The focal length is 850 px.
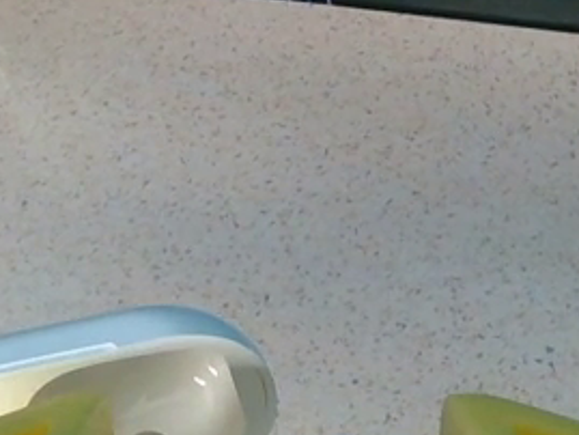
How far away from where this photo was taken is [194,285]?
0.558 metres

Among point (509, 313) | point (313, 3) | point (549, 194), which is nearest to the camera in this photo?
point (509, 313)

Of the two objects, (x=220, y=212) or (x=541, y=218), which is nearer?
(x=541, y=218)

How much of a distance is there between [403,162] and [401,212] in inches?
1.63

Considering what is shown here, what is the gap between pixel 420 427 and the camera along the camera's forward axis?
47.7cm

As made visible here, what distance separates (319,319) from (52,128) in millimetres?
283

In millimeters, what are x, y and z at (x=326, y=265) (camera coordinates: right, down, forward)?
(23, 30, 547)

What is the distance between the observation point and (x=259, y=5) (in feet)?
2.310

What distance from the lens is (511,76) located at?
60.7cm

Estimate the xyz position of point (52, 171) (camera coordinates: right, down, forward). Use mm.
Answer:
(-181, -36, 639)

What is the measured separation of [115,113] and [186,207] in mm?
120

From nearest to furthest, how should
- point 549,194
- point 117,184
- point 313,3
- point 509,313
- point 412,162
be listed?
point 509,313
point 549,194
point 412,162
point 117,184
point 313,3

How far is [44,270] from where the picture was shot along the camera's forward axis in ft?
1.925

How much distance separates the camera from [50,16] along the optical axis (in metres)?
0.752

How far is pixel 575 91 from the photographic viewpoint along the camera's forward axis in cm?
58.8

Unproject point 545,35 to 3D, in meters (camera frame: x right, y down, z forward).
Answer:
(0.191, -0.136, 0.624)

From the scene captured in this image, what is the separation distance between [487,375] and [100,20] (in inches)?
17.96

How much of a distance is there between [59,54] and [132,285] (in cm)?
25.9

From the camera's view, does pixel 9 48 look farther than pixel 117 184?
Yes

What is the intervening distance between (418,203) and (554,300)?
0.106 meters

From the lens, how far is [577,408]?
468 millimetres

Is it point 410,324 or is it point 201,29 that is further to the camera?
point 201,29

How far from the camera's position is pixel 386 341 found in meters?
0.510
